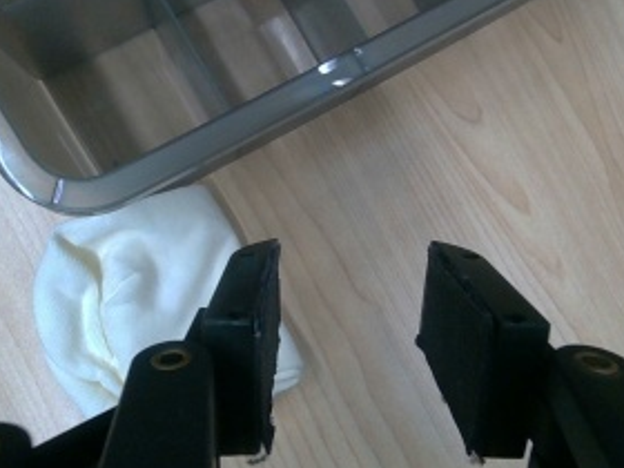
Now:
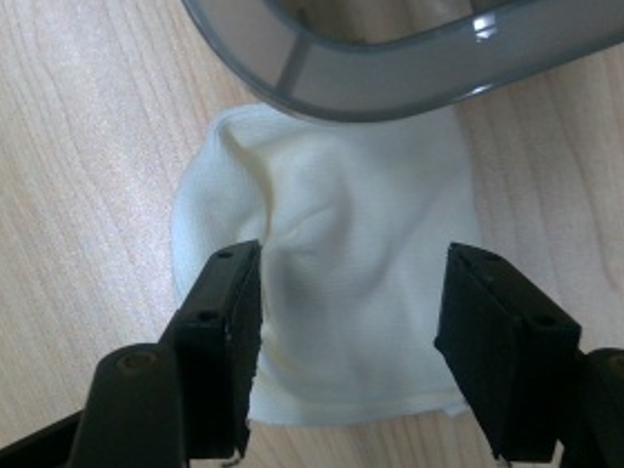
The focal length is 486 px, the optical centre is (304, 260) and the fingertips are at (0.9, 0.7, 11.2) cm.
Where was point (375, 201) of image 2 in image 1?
[173, 267]
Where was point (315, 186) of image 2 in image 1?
[125, 260]
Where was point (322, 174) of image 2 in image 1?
[130, 253]
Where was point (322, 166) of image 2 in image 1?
[130, 248]
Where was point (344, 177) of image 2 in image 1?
[148, 253]
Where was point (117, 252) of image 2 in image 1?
[5, 340]
